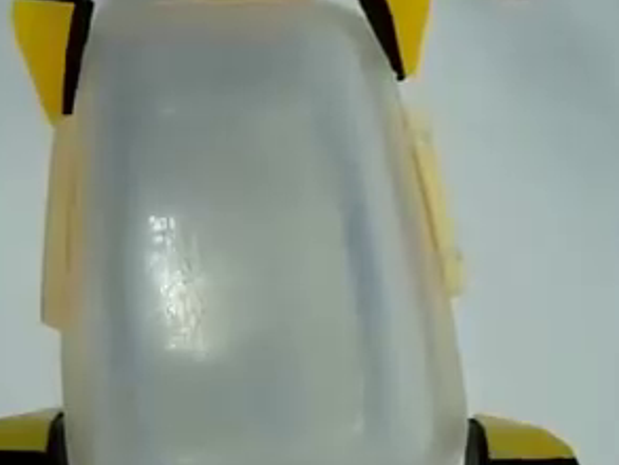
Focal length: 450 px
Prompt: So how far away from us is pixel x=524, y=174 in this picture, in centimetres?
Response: Somewhere near 24.7 cm.

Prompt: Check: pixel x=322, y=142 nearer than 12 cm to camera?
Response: no

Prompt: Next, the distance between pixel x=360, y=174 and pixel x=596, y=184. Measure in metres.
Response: That's roughly 0.209 m.

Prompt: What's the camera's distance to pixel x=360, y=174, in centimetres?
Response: Close to 16.2 cm.

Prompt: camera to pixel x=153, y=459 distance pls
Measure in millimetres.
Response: Somewhere near 120 mm.

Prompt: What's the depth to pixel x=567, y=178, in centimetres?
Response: Roughly 25.7 cm from the viewpoint.

